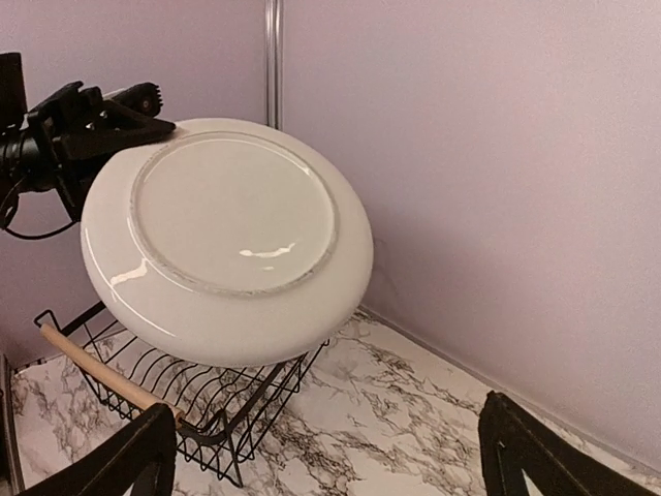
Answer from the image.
To line the gripper up with the white plate near (x=225, y=237), it needs to move 5.6 centimetres left.
The along-axis distance from the fingertips to the white plate near (x=225, y=237) works out to 12.1 centimetres.
In the gripper frame, the vertical correction needed to align with the white plate near (x=225, y=237) is 0.4 centimetres up.
